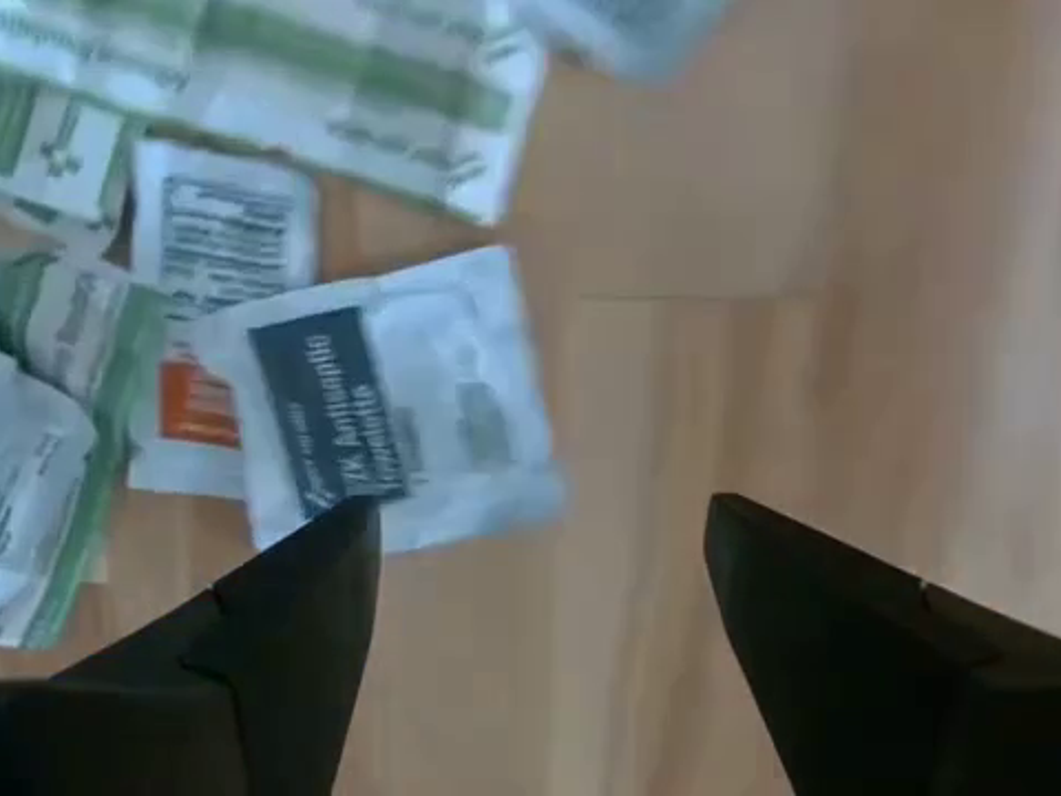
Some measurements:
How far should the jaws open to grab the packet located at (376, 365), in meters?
0.054 m.

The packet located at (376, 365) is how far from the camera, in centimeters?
12.7 cm.

